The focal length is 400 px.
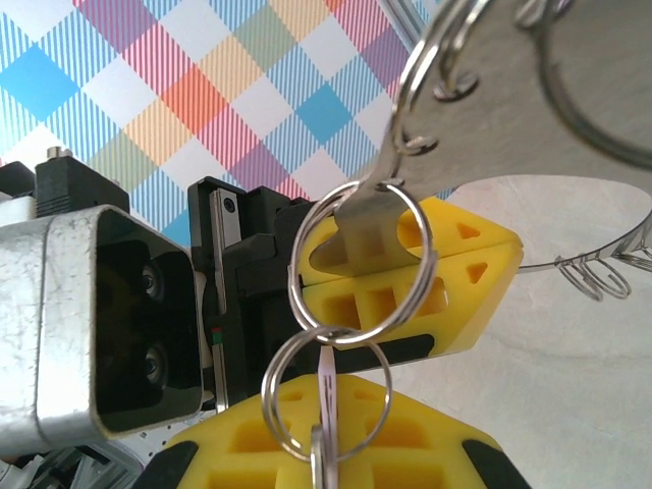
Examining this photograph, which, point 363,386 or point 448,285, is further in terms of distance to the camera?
point 448,285

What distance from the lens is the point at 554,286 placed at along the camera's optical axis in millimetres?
507

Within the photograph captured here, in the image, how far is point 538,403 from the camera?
0.415 metres

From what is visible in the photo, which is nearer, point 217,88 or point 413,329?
point 413,329

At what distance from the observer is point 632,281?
1.456 ft

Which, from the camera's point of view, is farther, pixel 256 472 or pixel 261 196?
pixel 261 196

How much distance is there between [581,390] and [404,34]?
0.701 metres

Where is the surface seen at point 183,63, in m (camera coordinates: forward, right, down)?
(0.705, -0.244, -0.323)

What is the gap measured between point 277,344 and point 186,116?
2.290 feet

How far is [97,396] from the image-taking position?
6.5 cm

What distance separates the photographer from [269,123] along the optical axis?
0.770 metres

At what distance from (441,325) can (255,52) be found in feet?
2.459

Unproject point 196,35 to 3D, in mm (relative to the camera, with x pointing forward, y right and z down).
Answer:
(701, -221, -372)

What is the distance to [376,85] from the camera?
0.812 m

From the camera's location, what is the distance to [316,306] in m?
0.113

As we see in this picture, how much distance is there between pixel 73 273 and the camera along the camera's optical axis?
0.067 meters

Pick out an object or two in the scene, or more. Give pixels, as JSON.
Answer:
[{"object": "keyring", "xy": [369, 218]}]

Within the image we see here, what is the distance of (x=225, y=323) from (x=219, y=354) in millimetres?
10
